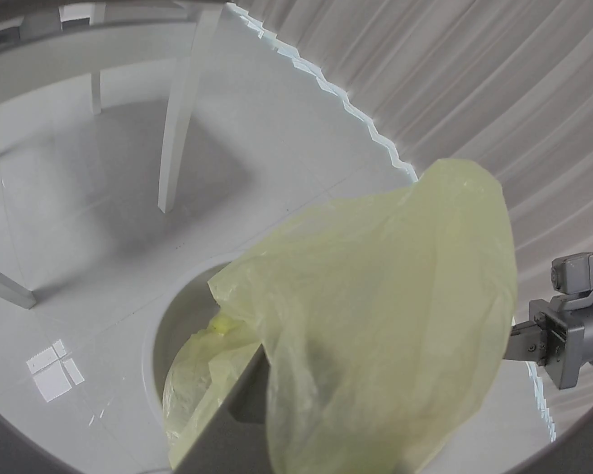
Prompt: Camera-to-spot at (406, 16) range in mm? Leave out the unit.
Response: 793

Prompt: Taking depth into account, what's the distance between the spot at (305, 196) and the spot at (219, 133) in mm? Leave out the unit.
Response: 328

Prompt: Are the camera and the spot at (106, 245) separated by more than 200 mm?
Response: yes

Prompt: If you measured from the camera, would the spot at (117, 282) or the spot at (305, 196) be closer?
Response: spot at (117, 282)

